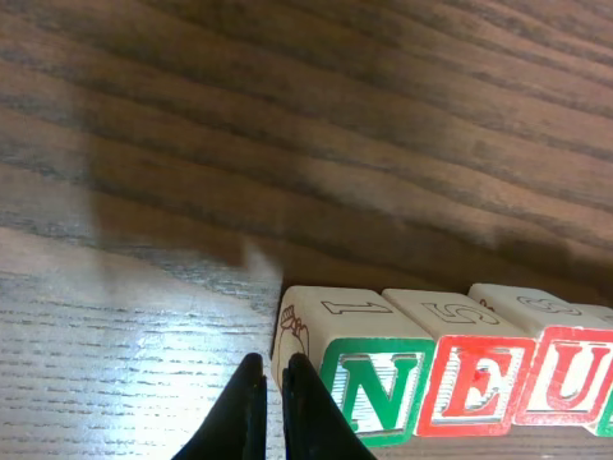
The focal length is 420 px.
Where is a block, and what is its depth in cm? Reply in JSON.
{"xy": [368, 349], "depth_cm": 9.4}
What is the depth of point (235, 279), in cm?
11.7
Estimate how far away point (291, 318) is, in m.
0.112
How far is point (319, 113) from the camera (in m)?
0.110
